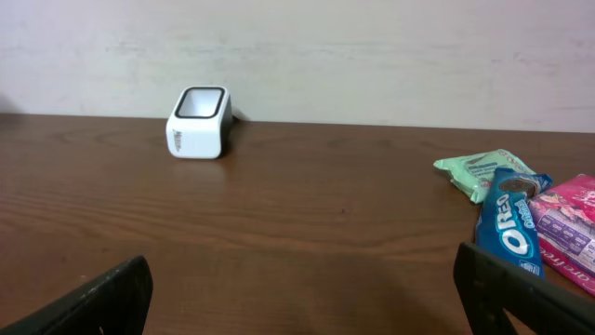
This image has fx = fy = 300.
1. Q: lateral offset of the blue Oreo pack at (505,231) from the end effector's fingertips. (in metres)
right by 0.212 m
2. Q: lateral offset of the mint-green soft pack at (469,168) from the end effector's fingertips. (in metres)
right by 0.236 m
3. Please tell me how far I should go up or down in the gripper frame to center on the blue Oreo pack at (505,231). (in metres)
down by 0.114 m
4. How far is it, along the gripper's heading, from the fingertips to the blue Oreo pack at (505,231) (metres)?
0.178 m
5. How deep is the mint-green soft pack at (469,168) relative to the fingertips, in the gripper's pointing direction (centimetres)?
30.0 cm
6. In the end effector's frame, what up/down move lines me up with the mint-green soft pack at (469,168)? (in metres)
down by 0.101 m
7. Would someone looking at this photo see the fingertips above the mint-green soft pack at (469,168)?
no
